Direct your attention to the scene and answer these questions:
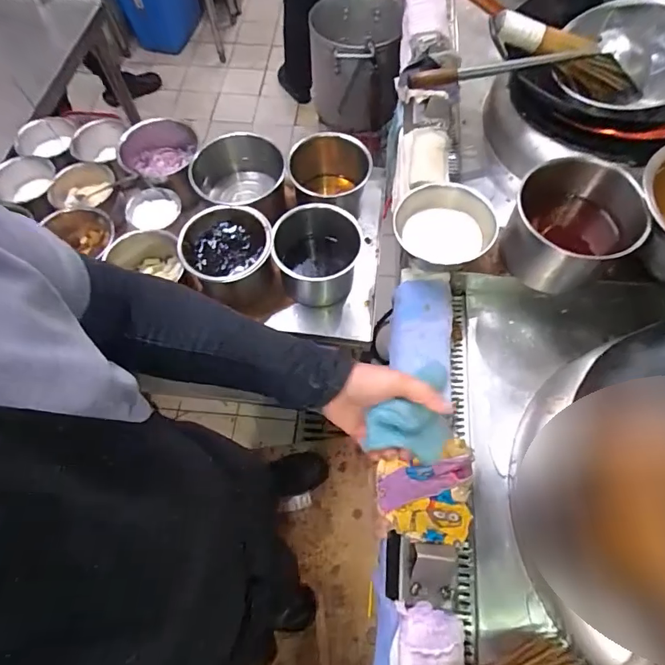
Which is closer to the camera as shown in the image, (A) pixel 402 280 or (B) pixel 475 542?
(B) pixel 475 542

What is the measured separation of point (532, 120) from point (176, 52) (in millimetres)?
2183

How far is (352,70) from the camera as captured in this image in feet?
4.59

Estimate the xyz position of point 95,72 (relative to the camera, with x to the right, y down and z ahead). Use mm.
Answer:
(-1086, -1191, 2018)

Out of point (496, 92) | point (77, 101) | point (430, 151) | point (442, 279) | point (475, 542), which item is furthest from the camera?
point (77, 101)

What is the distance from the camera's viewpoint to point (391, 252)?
5.792 feet

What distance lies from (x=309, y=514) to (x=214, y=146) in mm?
1074

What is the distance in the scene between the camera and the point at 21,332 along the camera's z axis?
0.23 metres

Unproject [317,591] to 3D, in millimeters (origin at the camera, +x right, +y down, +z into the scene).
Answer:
(-43, 760, 1291)

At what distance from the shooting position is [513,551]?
658mm

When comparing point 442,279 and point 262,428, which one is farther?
point 262,428

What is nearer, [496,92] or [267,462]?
[496,92]

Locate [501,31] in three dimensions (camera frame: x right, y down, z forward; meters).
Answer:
(0.328, -0.587, 0.857)

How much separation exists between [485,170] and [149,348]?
0.85 metres

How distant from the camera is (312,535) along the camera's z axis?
1.34 meters

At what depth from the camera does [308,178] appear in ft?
3.14

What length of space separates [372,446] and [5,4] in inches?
58.86

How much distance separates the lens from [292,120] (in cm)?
240.8

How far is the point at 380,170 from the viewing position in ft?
3.09

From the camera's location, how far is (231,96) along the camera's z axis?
7.780ft

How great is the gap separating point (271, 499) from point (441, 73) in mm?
1242

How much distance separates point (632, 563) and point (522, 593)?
15.6 cm

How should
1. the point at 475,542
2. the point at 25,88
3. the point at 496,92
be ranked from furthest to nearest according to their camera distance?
the point at 25,88 > the point at 496,92 > the point at 475,542
